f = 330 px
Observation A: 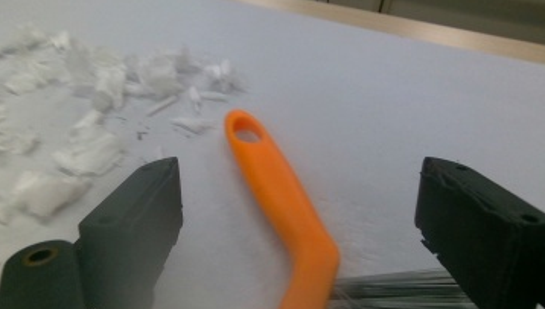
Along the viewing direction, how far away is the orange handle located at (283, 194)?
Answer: Around 159 mm.
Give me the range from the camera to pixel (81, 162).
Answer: The camera is 182 mm from pixel (81, 162).
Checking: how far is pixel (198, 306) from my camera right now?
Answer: That's 132 mm.
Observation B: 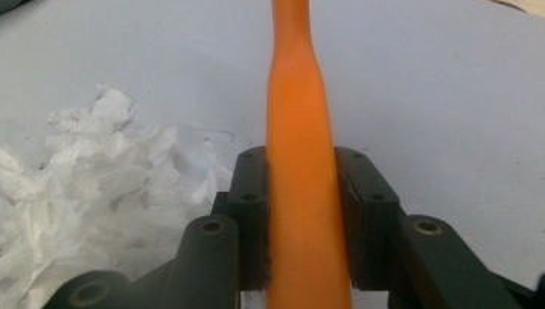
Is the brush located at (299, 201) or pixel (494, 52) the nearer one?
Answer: The brush located at (299, 201) is closest.
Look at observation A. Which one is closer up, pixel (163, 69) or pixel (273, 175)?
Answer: The closer one is pixel (273, 175).
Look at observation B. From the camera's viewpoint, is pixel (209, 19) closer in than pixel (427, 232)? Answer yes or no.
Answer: No.
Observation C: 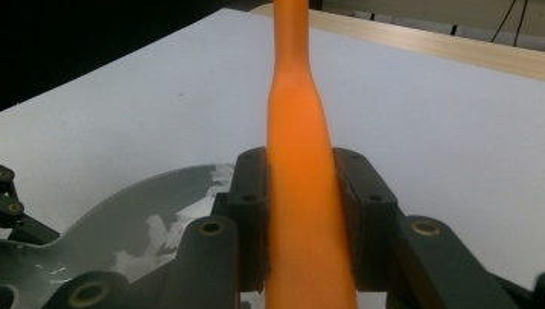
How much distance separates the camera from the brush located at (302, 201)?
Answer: 91 mm from the camera.
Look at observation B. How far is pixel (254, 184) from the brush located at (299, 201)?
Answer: Roughly 13 mm in a straight line.
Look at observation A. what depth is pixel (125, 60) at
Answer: The camera is 266 mm from pixel (125, 60).
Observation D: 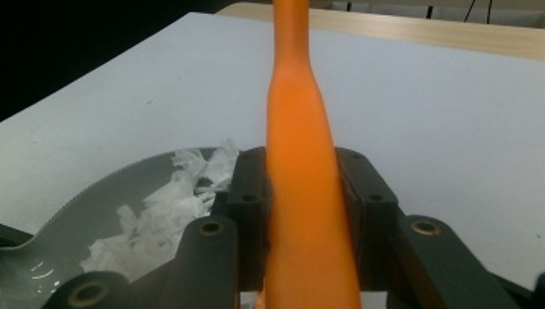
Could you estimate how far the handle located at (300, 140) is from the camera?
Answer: Around 116 mm.
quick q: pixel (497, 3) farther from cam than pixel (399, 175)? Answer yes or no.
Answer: Yes.
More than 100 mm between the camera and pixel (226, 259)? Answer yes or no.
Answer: No.
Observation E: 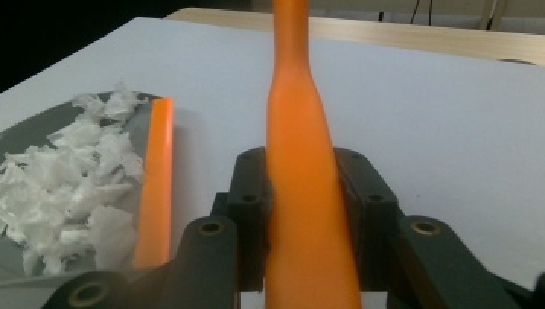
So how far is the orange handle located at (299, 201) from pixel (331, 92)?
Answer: My estimate is 230 mm.
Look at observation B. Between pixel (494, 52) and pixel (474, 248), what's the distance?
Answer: Approximately 146 mm.
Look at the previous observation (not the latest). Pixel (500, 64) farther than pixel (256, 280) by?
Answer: I'd say 210 mm.
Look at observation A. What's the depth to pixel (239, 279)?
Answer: The camera is 141 mm from pixel (239, 279).
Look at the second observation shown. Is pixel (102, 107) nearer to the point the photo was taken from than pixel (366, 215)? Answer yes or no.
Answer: No.
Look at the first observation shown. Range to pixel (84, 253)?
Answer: Roughly 65 mm.
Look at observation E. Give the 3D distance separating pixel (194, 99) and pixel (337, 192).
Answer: It comes to 270 mm.
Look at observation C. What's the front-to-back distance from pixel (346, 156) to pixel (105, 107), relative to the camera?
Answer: 253 mm more distance.
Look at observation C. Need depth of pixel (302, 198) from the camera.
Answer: About 92 mm.
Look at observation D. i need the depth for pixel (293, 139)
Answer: Looks like 118 mm.
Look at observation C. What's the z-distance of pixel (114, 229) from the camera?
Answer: Looks like 205 mm.
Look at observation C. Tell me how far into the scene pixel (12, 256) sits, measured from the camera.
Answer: Depth: 190 mm.
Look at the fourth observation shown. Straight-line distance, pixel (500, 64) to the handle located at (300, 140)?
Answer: Looks like 269 mm.
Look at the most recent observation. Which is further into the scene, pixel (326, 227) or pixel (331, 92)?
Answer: The more distant is pixel (331, 92).
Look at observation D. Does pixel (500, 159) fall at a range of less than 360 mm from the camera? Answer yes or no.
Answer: Yes.
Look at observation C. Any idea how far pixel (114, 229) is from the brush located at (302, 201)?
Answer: About 159 mm, straight-line.
